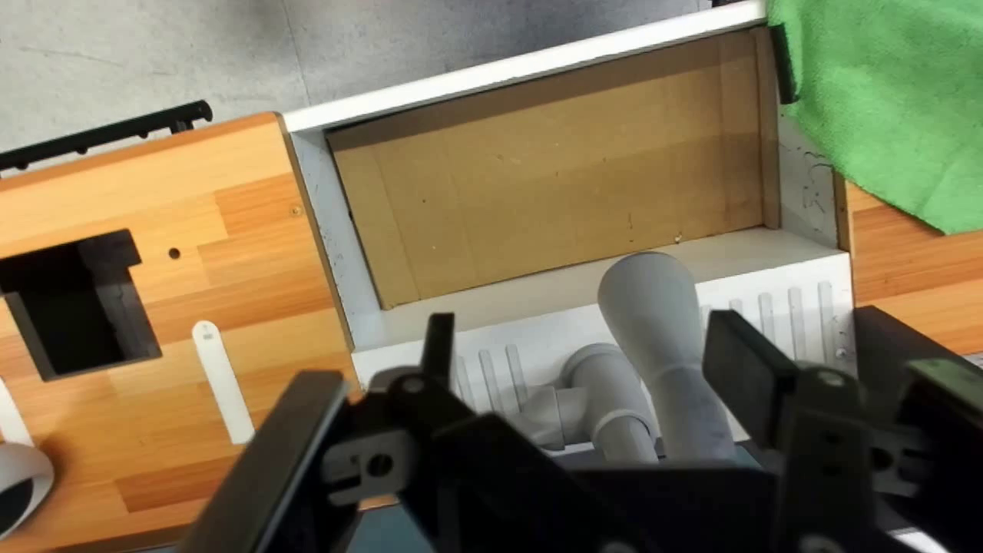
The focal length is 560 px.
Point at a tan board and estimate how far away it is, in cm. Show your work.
Location: (588, 163)
Endpoints: (353, 214), (774, 124)
Size in pixels = √((774 − 353)² + (214 − 124)²) = 431 px
Real size ≈ 32.4 cm
Depth = focal length × real size ÷ size in pixels = 560 × 32.4 ÷ 431 = 42.1 cm
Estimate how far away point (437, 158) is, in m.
0.432
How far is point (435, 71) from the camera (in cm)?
87.9
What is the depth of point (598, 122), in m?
0.423
